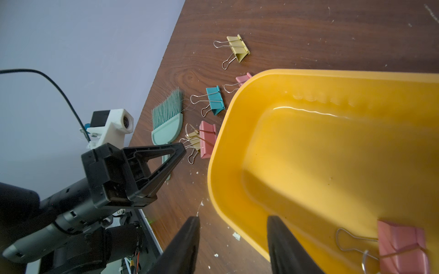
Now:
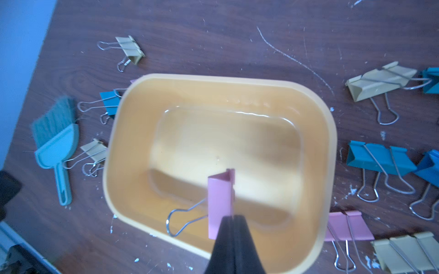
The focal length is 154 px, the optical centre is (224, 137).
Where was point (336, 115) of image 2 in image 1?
out of view
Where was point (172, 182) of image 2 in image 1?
[265, 189]
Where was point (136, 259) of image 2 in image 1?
[216, 255]
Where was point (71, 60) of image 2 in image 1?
[184, 61]
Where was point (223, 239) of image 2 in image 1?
on the gripper
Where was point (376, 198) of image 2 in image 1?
out of view
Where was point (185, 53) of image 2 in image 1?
[299, 48]
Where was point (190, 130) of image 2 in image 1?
[296, 135]
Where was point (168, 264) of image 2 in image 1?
out of view
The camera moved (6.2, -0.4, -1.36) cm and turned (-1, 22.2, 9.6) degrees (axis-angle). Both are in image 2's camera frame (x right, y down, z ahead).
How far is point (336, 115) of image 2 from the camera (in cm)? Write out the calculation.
Same point in image 1: out of view, so can't triangulate
Depth by eye ≈ 19.3 cm
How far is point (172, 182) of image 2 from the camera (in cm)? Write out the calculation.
Same point in image 1: (265, 189)
Lens distortion: small
Corrected for the turn = (265, 189) rotated by (1, -22.2, -9.6) degrees = (212, 182)
Shift in x = 212 - 172 = 40 px
Pixels from centre = 212 - 224 = -12 px
Depth = (focal length * move right - pixels from centre * move ahead) / shift = (154 * 6.2 - (-12) * (-1.36)) / 40 = (954.8 - 16.32) / 40 = 938.48 / 40 = 23.5 cm
